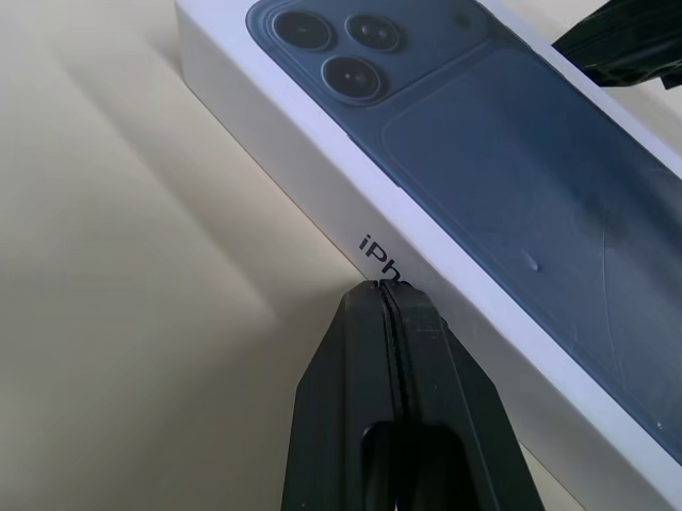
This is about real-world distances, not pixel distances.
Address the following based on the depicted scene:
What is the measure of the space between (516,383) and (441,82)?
0.074 m

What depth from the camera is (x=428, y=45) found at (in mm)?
110

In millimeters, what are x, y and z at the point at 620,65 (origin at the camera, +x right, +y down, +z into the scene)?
(98, -68, 144)

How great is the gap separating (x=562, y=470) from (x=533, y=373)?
30 mm

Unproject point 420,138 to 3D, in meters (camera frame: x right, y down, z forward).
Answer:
(0.018, -0.027, 0.095)

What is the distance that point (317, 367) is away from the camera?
0.222 feet

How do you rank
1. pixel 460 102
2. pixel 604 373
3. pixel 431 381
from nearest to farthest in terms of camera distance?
pixel 431 381
pixel 604 373
pixel 460 102

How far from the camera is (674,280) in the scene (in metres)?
0.097

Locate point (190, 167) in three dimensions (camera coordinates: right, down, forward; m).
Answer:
(-0.039, -0.024, 0.108)

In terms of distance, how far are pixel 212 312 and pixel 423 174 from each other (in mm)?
56

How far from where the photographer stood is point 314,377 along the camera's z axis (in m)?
0.066

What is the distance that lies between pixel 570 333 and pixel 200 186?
9.2cm

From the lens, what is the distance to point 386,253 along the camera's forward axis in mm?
92

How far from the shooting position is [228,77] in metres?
0.100

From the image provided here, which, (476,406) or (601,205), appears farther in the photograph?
(601,205)

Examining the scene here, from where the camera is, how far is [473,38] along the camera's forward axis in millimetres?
115

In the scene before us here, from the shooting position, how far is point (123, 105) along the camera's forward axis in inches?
4.32

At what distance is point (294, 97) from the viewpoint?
0.096m

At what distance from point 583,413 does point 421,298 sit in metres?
0.037

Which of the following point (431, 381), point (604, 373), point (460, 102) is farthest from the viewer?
point (460, 102)

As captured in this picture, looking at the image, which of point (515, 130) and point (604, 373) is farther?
point (515, 130)

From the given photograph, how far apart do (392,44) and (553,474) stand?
111mm
